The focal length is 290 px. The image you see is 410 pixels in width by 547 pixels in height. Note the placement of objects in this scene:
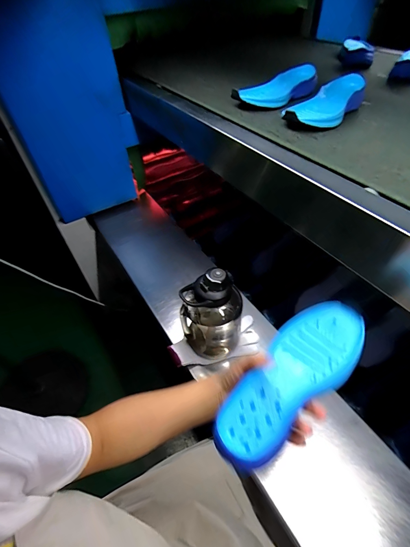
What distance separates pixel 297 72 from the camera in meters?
0.67

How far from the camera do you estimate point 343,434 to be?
54.8 cm

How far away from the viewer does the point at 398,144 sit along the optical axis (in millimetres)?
505

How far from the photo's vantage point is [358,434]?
545mm

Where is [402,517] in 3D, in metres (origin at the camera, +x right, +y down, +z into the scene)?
(0.321, 0.397, 0.473)

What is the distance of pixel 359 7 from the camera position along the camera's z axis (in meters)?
1.08

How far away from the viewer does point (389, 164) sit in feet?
1.47

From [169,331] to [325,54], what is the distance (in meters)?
1.23

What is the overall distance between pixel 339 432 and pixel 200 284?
0.39 m

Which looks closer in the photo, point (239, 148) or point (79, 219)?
point (79, 219)

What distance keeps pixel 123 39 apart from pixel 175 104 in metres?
0.30

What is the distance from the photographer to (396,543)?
452 mm

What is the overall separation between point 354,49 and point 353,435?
3.216ft

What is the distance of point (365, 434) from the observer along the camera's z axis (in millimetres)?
544

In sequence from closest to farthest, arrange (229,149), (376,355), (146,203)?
1. (376,355)
2. (146,203)
3. (229,149)

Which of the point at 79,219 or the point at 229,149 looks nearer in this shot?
the point at 79,219

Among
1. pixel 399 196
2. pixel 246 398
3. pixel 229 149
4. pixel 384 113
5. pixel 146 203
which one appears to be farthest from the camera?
pixel 229 149

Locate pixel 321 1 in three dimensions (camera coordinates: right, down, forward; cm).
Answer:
(42.2, -98.2, 104.6)

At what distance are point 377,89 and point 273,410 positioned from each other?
2.475ft

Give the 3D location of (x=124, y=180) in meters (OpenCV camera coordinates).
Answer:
(-0.285, -0.327, 1.024)

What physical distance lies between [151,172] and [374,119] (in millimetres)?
832

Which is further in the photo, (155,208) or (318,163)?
(155,208)

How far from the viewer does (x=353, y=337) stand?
0.36 meters
